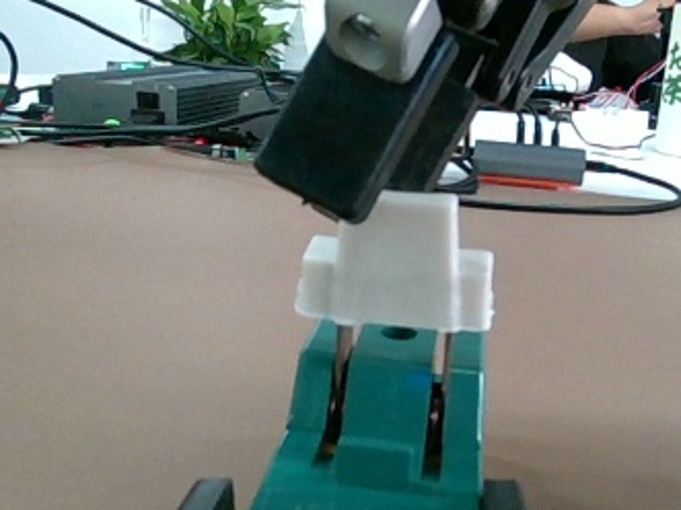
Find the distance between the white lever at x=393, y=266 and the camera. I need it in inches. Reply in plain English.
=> It's roughly 6.8 inches from the lens.
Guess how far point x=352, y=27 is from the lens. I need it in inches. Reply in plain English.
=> Approximately 5.5 inches.
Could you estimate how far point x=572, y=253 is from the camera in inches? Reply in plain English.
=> 17.5 inches.
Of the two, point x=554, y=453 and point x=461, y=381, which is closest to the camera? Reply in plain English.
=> Point x=461, y=381 is closer.
